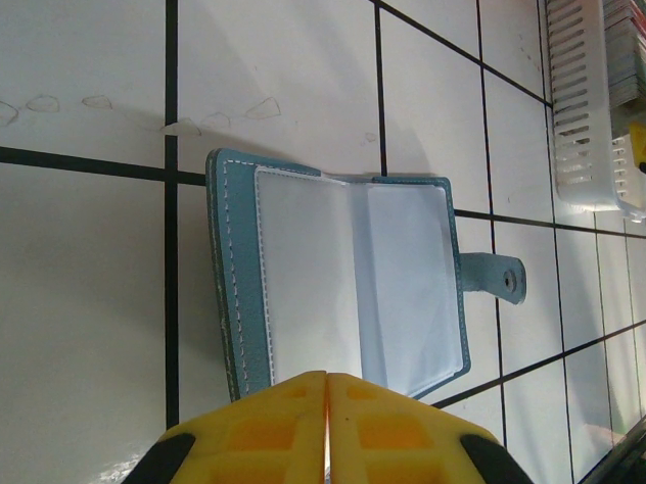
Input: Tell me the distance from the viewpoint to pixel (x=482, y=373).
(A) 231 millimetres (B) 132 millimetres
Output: A
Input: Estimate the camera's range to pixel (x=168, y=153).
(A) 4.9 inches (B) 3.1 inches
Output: A
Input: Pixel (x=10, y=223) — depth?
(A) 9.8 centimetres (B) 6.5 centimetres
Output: A
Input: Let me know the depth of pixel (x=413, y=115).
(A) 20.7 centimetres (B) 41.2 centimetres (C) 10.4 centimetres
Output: A
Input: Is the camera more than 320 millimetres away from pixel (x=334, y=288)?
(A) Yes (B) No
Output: B
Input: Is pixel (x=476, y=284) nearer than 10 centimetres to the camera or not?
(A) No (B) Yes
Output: A
